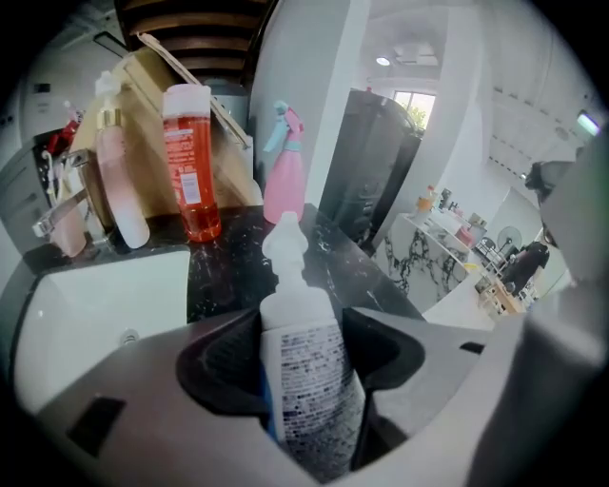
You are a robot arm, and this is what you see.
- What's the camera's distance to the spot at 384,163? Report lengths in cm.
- 79.6 cm
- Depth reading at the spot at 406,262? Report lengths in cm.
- 66.7 cm
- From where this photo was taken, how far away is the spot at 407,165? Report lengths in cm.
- 94.0 cm
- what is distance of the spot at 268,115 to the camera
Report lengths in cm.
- 93.3 cm
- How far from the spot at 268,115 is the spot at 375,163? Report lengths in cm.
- 92.1 cm
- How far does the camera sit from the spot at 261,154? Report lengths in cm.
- 124.7 cm
